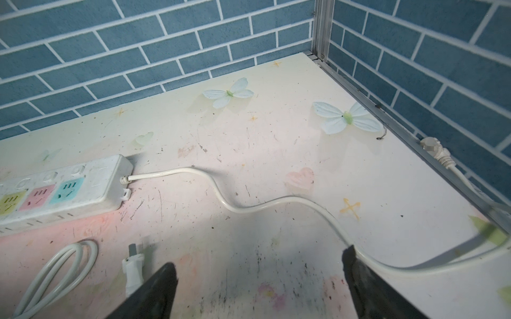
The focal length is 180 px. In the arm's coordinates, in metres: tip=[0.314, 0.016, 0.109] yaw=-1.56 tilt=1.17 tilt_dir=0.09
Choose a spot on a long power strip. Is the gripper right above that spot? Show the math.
Long power strip: at (80, 191)
Spot straight below the gripper: (276, 294)
Offset right in the image ≈ -0.256 m
Offset up in the image ≈ 0.106 m
Image right, in the arm's axes = (cos(yaw), sin(yaw)) = (cos(-1.56), sin(-1.56)) = (0.011, -1.000)
Image up, in the arm's axes = (-sin(yaw), cos(yaw)) = (1.000, 0.011)
Move = offset right × image right + offset up × image up = -0.256 × (0.011, -1.000) + 0.106 × (1.000, 0.011) = (0.103, 0.257) m
New position = tip + move = (0.314, 0.016) + (0.103, 0.257) = (0.417, 0.273) m
Distance to move = √(0.103² + 0.257²) = 0.277 m
Lined up (within 0.02 m)? 0.277 ≥ 0.02, so no
